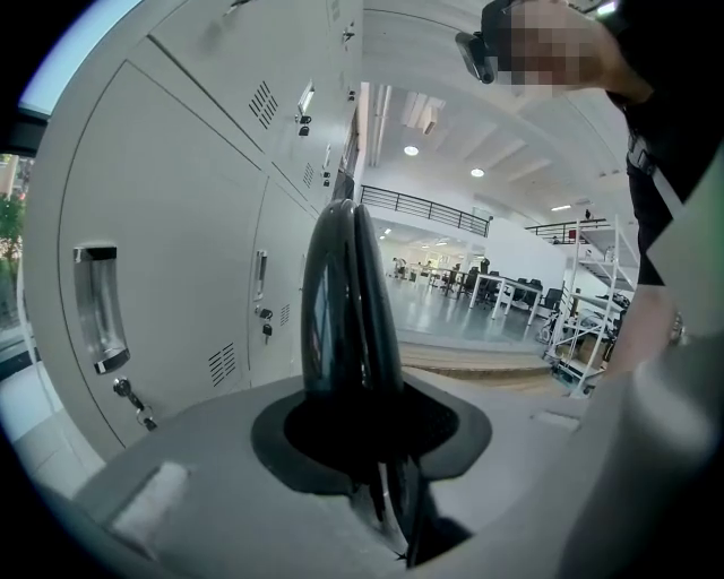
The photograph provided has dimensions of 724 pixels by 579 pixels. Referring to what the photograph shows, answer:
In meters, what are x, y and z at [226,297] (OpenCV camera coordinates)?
(-0.224, 0.021, 0.233)

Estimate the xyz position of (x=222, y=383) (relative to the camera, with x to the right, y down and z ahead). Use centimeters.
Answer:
(-25.3, 17.7, 22.6)

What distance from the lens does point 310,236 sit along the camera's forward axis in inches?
24.70

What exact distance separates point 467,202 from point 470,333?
253.40 inches

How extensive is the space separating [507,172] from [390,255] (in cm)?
664.8

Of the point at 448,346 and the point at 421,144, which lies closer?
the point at 448,346

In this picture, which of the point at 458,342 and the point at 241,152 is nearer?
the point at 241,152

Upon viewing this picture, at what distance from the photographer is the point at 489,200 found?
5.958 meters

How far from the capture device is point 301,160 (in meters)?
0.379

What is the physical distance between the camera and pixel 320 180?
57.9 centimetres

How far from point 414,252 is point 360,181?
3563 mm

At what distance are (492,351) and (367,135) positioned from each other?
6.613 meters

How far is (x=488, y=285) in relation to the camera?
3.901m

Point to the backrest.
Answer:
[351, 305]

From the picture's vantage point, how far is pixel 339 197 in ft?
5.071

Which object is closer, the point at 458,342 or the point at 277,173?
the point at 277,173

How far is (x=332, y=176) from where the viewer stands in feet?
2.338

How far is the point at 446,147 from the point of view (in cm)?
519.8
